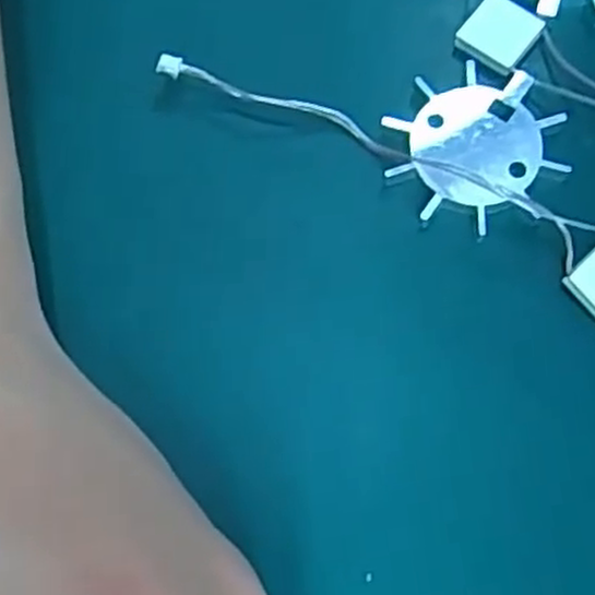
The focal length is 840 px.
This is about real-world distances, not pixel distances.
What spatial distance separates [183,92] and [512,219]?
0.080 metres

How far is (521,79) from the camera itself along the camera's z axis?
0.191m

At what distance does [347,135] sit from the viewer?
0.190 m

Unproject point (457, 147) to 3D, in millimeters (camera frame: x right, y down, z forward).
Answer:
(36, -33, 187)

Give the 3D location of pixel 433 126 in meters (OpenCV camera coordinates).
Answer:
(0.031, -0.039, 0.188)

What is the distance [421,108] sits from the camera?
19.0cm

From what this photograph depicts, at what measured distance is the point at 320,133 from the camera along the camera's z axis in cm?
19.3

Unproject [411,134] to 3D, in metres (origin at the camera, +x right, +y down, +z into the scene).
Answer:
(0.026, -0.037, 0.188)

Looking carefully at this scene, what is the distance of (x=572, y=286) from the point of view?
0.176 m

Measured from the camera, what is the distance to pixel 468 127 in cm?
18.7

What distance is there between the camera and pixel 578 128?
186 mm

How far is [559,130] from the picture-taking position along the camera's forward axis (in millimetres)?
188

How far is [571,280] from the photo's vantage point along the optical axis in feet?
0.574

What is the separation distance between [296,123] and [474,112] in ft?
0.132

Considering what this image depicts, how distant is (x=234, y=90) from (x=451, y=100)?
0.162 ft

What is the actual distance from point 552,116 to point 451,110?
0.023 m
